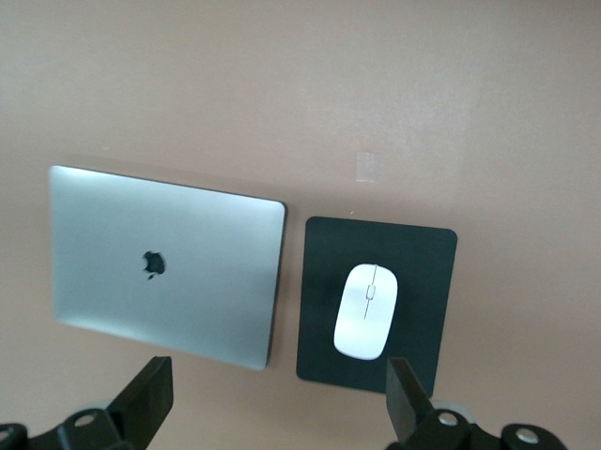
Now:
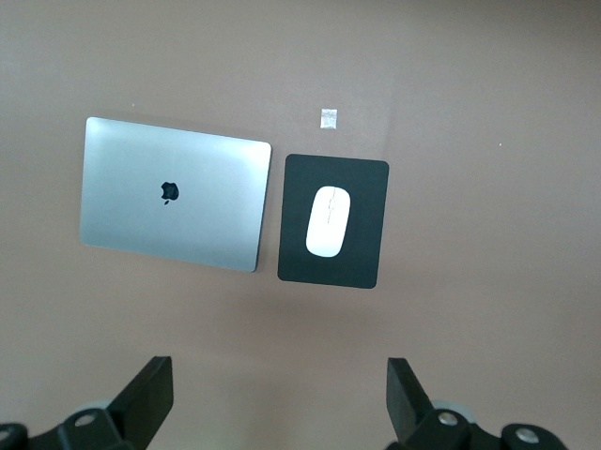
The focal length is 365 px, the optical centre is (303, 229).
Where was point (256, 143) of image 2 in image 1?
[264, 203]
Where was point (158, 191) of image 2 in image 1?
[140, 262]
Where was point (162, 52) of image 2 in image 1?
[138, 78]
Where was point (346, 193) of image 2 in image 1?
[393, 275]
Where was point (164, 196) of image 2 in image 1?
[148, 269]
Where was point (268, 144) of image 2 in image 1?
[280, 205]
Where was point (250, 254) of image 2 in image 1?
[258, 348]
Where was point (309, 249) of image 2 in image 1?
[338, 348]
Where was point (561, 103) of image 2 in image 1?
out of view
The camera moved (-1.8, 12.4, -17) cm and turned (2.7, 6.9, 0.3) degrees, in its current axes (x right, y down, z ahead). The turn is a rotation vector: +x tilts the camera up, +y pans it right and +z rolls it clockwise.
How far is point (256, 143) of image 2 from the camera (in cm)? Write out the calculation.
Same point in image 1: (264, 203)
Lens distortion: small
With the camera's turn undone = (264, 203) rotated by (-2.7, -6.9, -0.3) degrees = (219, 220)
Shift in y = 220 − 143 = 77 px
Pixels from centre = 220 − 229 = -9 px
Depth = (focal length × move down − pixels from centre × move ahead) / shift = (365 × 12.4 − (-9) × (-17)) / 77 = (4526 − 153) / 77 = 4373 / 77 = 56.8 cm
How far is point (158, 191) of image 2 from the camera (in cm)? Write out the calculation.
Same point in image 1: (140, 262)
Lens distortion: small
With the camera's turn undone = (140, 262) rotated by (-2.7, -6.9, -0.3) degrees = (83, 283)
Shift in y = 283 − 191 = 92 px
Pixels from centre = 283 − 229 = 54 px
Depth = (focal length × move down − pixels from centre × move ahead) / shift = (365 × 12.4 − 54 × (-17)) / 92 = (4526 − (-918)) / 92 = 5444 / 92 = 59.2 cm
